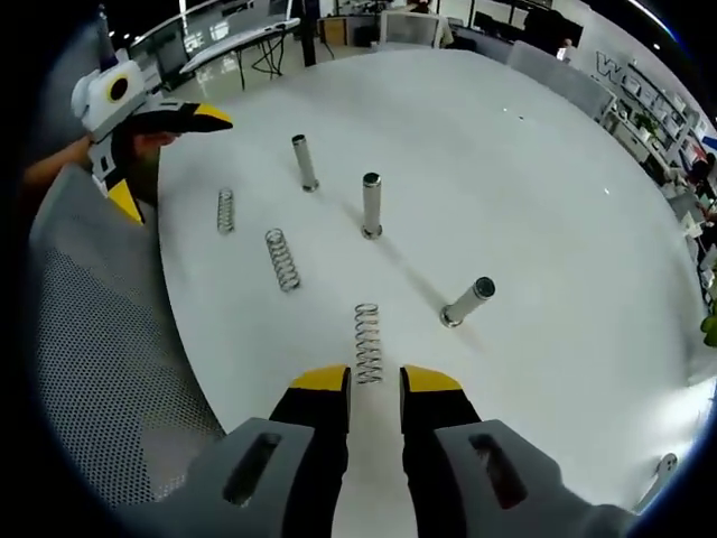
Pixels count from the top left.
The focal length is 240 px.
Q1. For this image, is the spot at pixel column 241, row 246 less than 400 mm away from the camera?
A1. yes

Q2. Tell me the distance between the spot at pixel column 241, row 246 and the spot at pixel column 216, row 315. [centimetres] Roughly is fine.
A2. 6 cm

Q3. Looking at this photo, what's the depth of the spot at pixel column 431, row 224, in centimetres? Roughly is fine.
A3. 19 cm

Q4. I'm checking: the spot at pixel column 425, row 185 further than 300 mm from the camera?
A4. no

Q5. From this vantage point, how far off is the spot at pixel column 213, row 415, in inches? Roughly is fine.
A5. 5 in

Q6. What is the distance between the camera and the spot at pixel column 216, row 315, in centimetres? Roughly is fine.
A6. 16 cm

